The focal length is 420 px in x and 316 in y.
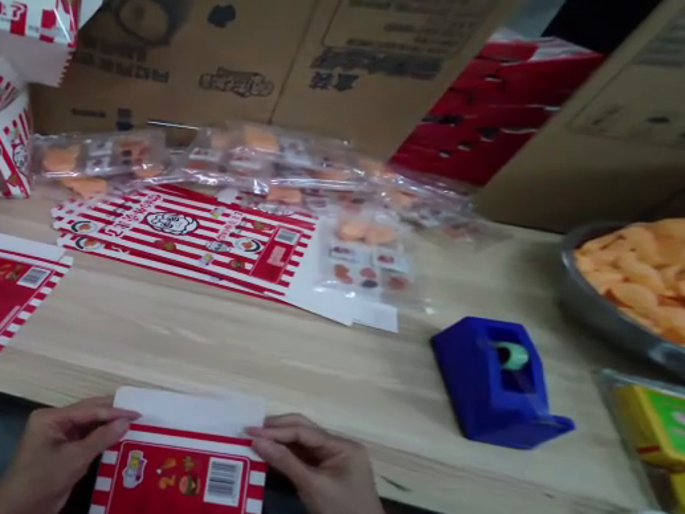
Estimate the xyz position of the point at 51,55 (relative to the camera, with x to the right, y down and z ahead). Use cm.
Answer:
(-33.9, -34.2, 44.7)

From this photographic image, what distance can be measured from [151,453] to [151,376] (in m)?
0.102

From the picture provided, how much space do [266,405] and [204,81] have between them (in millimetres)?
634

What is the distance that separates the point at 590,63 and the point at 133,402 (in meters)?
0.956

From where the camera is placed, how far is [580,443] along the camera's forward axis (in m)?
0.531

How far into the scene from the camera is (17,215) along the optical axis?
18.99 inches

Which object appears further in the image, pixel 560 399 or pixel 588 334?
pixel 588 334

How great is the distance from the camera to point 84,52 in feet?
1.919

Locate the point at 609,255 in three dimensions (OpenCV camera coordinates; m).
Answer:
(0.298, 0.003, 0.720)

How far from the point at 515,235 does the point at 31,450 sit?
2.788 feet

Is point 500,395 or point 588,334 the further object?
point 588,334

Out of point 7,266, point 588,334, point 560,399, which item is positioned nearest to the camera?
point 7,266

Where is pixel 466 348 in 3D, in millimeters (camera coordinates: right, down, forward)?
(114, 127, 520)

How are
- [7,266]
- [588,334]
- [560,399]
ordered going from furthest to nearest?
[588,334] > [560,399] > [7,266]

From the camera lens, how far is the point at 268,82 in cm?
68.9

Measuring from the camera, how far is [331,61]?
2.221 feet

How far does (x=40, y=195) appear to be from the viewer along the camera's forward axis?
0.535 meters

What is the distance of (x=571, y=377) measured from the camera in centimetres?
61.4

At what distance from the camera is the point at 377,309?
58.7 cm

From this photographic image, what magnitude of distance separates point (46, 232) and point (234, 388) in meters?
0.370

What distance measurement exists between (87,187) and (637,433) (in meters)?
0.746

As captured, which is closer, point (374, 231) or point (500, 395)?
point (500, 395)

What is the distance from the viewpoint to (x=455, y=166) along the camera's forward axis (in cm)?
99.9
